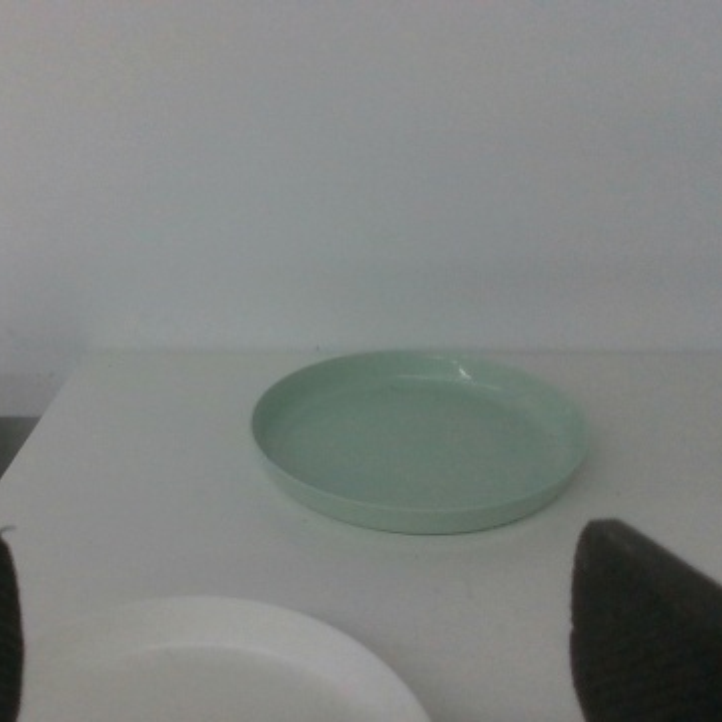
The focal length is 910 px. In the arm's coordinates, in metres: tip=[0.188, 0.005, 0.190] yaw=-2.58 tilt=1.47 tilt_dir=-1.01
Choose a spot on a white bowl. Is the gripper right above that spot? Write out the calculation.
White bowl: at (227, 662)
Spot straight below the gripper: below the picture
Offset right in the picture ≈ -0.021 m
Offset up in the picture ≈ 0.189 m
Picture right, in the arm's axes = (cos(yaw), sin(yaw)) = (cos(-2.58), sin(-2.58)) = (-0.846, -0.533)
Picture up, in the arm's axes = (-sin(yaw), cos(yaw)) = (0.533, -0.846)
Move = offset right · picture right + offset up · picture up = -0.021 · (-0.846, -0.533) + 0.189 · (0.533, -0.846) = (0.119, -0.149) m
Goal = tip + move = (0.188, 0.005) + (0.119, -0.149) = (0.307, -0.144) m
Length of the move = √(0.119² + (-0.149)²) = 0.191 m
Lined up (within 0.02 m)? 0.191 ≥ 0.02, so no
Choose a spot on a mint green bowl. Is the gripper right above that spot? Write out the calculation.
Mint green bowl: at (418, 436)
Spot straight below the gripper: below the picture
Offset right in the picture ≈ 0.088 m
Offset up in the picture ≈ 0.380 m
Picture right, in the arm's axes = (cos(yaw), sin(yaw)) = (cos(-2.58), sin(-2.58)) = (-0.846, -0.533)
Picture up, in the arm's axes = (-sin(yaw), cos(yaw)) = (0.533, -0.846)
Move = offset right · picture right + offset up · picture up = 0.088 · (-0.846, -0.533) + 0.380 · (0.533, -0.846) = (0.128, -0.368) m
Goal = tip + move = (0.188, 0.005) + (0.128, -0.368) = (0.316, -0.363) m
Length of the move = √(0.128² + (-0.368)²) = 0.390 m
Lined up (within 0.02 m)? 0.390 ≥ 0.02, so no
